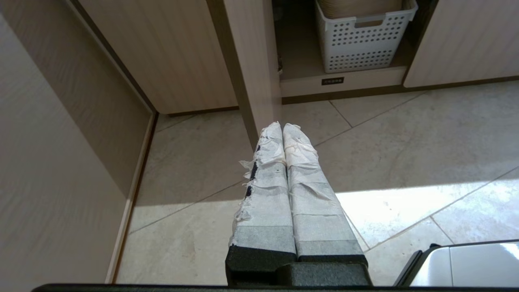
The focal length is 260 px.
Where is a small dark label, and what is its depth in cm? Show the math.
Location: (332, 80)
Opposite edges: (321, 82), (343, 80)
Apparent size = √((343 - 321)² + (82 - 80)²) = 22 px
Real size ≈ 7.1 cm
Distance = focal length · real size / apparent size = 260 · 7.1 / 22 = 83.9 cm
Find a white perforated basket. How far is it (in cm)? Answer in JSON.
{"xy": [360, 44], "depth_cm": 81.4}
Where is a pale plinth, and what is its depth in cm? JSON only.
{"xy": [365, 78], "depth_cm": 86.4}
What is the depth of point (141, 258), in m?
0.73
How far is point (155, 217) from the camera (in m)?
0.79
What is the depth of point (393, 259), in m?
0.64
